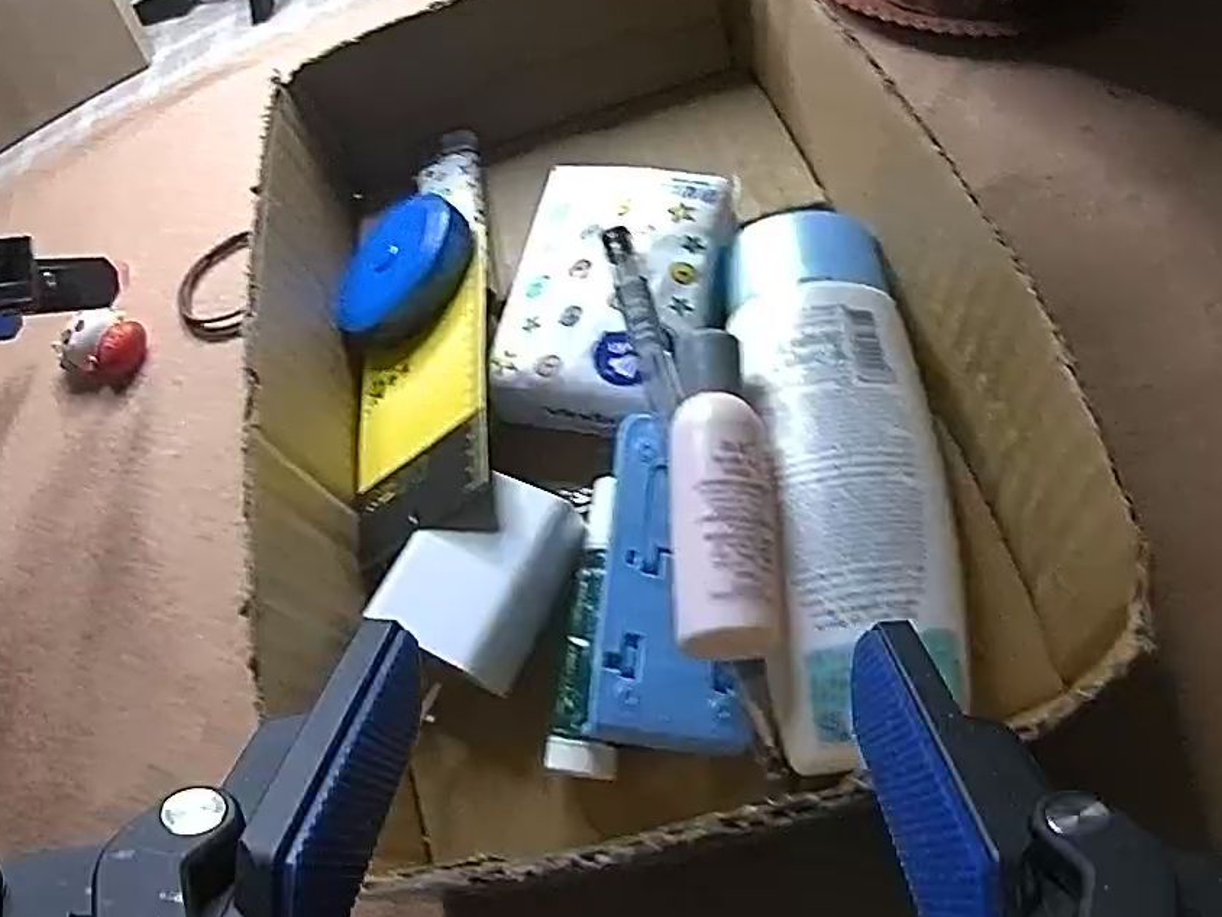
Operator: Imagine wiping the image blank with a sideways stroke beginning at the left border. Does the round blue tape roll vanish ahead of the centre point?
Robot: yes
Operator: For the quickest grab of the round blue tape roll, should the gripper parked at the left or right edge of the picture be used?
Robot: left
